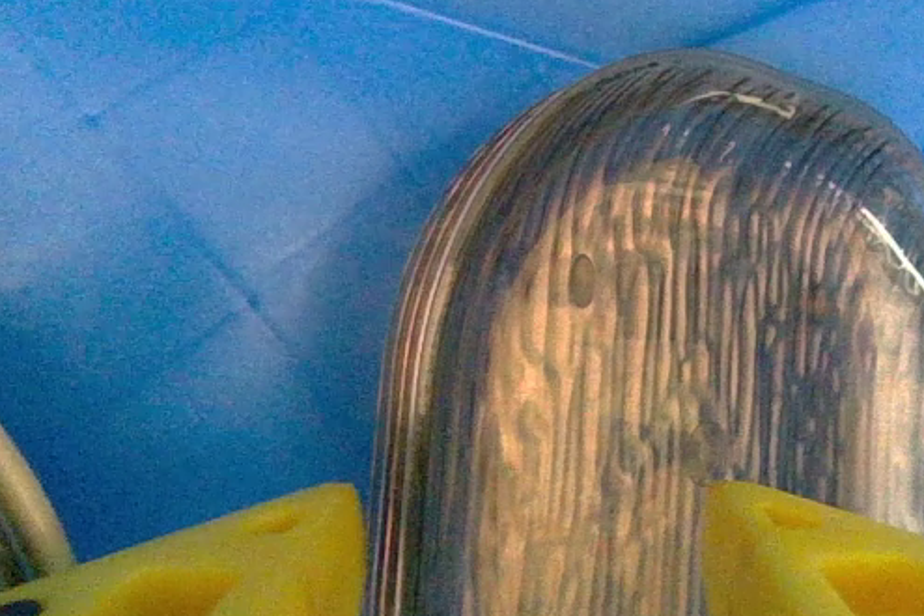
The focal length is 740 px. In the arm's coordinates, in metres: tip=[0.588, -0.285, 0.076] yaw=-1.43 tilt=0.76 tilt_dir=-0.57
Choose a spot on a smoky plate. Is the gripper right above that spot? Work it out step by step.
Smoky plate: at (687, 396)
Going straight down, the gripper lands at: (460, 489)
Gap right in the picture ≈ 0.050 m
Gap up in the picture ≈ 0.010 m
Picture right, in the arm's axes = (cos(yaw), sin(yaw)) = (cos(-1.43), sin(-1.43)) = (0.140, -0.990)
Picture up, in the arm's axes = (-sin(yaw), cos(yaw)) = (0.990, 0.140)
Move = gap right * picture right + gap up * picture up = 0.050 * (0.140, -0.990) + 0.010 * (0.990, 0.140) = (0.017, -0.048) m
Target = tip + move = (0.588, -0.285) + (0.017, -0.048) = (0.605, -0.333) m
Length of the move = sqrt(0.017^2 + (-0.048)^2) = 0.051 m
Lined up (within 0.02 m)? 0.051 >= 0.02, so no
